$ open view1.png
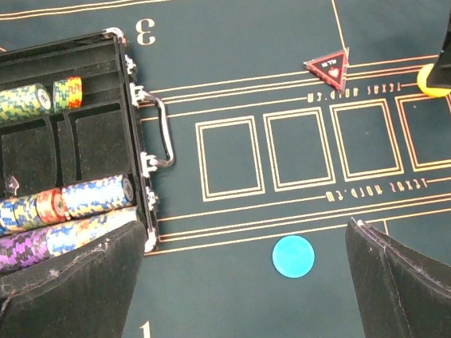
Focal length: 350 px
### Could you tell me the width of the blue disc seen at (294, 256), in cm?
5.3

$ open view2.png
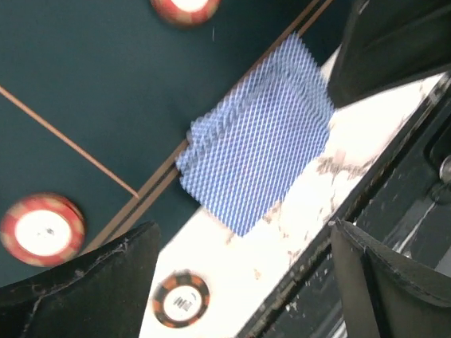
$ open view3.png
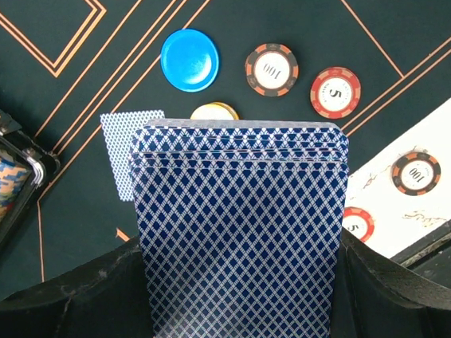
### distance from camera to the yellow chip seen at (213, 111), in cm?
29.1

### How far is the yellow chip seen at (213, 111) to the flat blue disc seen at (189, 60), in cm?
4.6

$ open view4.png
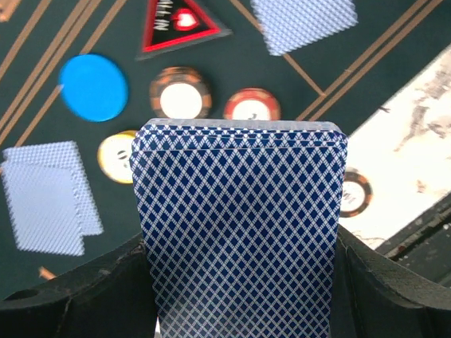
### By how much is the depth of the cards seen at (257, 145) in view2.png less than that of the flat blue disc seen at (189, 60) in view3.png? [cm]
4.9

